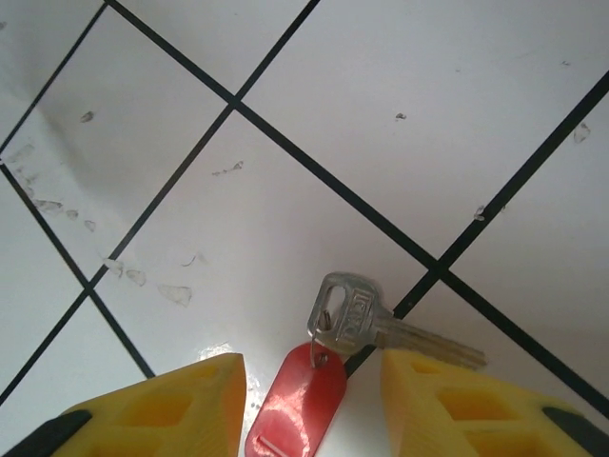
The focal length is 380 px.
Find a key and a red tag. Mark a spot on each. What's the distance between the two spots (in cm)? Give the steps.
Key: at (349, 314), depth ≈ 12.1 cm
Red tag: at (300, 400), depth ≈ 11.7 cm
Gap across the image ≈ 3.0 cm
Depth gap = 12.1 − 11.7 = 0.4 cm
Straight-line distance = √(gap across the image² + depth gap²) = √(3.0² + 0.4²) = 3.0 cm
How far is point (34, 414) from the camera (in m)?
0.16
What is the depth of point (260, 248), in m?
0.14
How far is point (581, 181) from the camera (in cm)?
10.5
